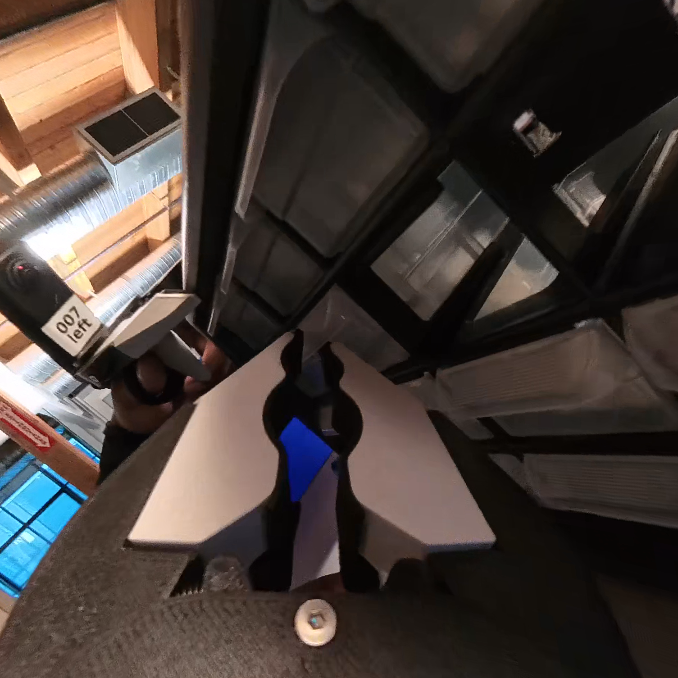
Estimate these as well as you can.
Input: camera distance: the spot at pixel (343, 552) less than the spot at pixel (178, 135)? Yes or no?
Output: yes
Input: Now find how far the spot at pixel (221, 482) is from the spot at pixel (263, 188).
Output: 8.3 cm
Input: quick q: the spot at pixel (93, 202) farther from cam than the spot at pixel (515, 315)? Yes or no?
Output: yes
